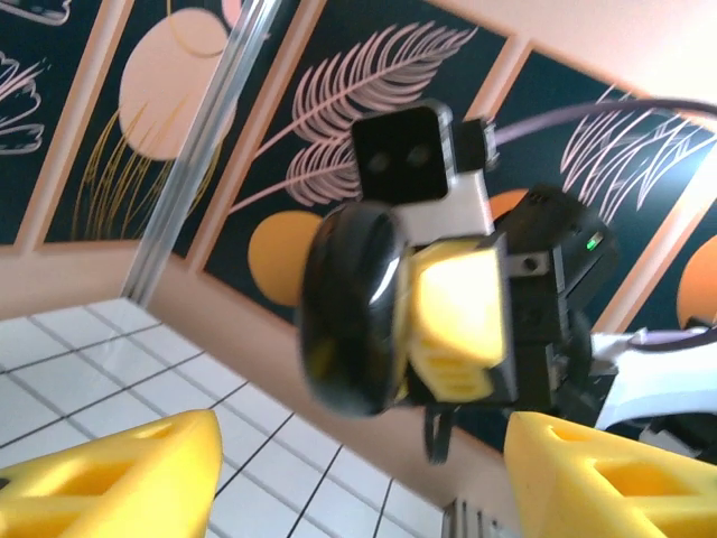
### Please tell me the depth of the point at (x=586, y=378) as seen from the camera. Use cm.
27 centimetres from the camera.

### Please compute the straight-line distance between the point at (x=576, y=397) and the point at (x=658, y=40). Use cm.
Approximately 66 centimetres.

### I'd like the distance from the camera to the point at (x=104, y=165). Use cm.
Estimated at 67 centimetres.

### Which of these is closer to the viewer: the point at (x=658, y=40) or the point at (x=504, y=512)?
The point at (x=658, y=40), I think.

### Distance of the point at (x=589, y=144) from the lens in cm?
69 centimetres or so.

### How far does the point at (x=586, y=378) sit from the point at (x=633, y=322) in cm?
Around 53 centimetres.

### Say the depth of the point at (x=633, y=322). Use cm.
It's 70 centimetres away.

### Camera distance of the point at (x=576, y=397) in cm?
Roughly 26 centimetres from the viewpoint.

